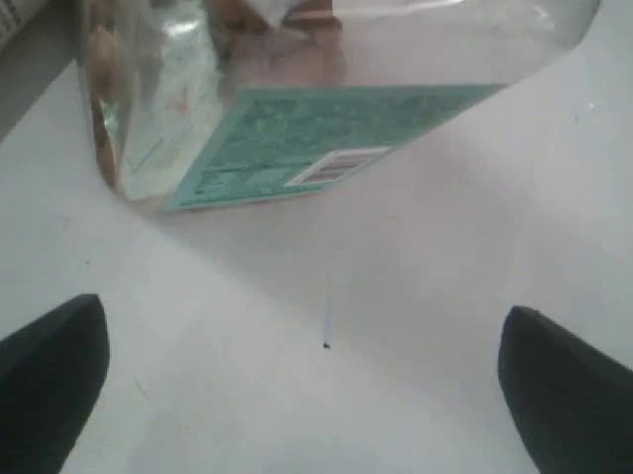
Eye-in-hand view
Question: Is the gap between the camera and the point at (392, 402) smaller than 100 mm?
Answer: no

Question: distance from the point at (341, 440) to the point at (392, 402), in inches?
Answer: Roughly 1.0 in in a straight line.

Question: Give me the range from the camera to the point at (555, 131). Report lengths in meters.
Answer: Roughly 0.259 m from the viewpoint.

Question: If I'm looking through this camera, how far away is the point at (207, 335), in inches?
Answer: About 7.0 in.

